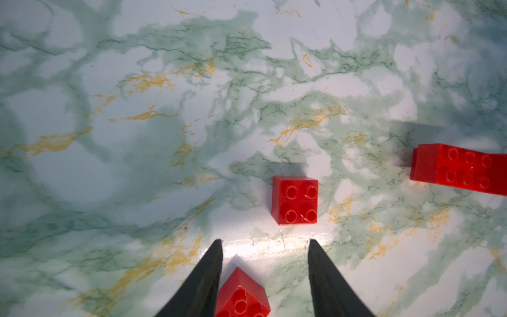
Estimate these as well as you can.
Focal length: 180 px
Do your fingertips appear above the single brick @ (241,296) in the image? yes
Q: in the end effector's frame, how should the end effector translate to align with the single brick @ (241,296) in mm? left 14; down 55
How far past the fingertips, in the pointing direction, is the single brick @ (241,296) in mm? 5
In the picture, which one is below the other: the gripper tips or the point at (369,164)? the gripper tips
